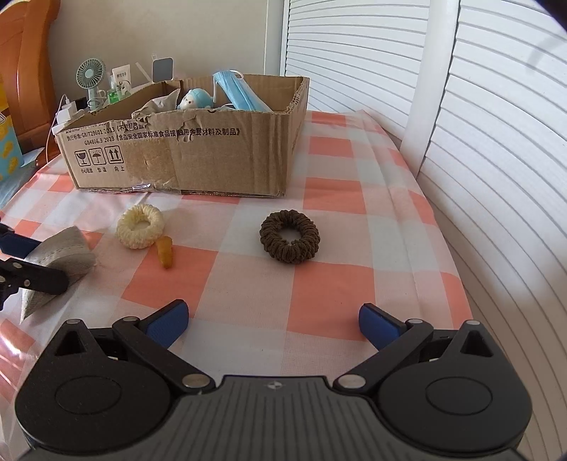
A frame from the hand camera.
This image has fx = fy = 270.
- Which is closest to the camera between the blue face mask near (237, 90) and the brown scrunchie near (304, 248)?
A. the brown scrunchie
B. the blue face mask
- A.
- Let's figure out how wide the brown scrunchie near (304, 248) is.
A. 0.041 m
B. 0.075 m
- A.
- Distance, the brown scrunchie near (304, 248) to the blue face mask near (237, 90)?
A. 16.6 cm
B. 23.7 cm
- B.
